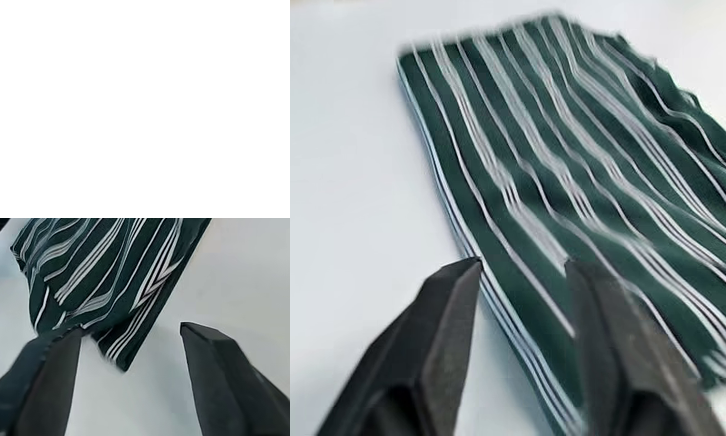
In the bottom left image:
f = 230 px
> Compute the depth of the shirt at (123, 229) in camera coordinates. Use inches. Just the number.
7.2
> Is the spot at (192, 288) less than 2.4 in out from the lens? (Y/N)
N
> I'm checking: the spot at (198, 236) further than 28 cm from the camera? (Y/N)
N
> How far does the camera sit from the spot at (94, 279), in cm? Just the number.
18.9
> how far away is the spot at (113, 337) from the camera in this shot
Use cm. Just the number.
15.9
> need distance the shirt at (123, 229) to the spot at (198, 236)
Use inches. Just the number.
2.7
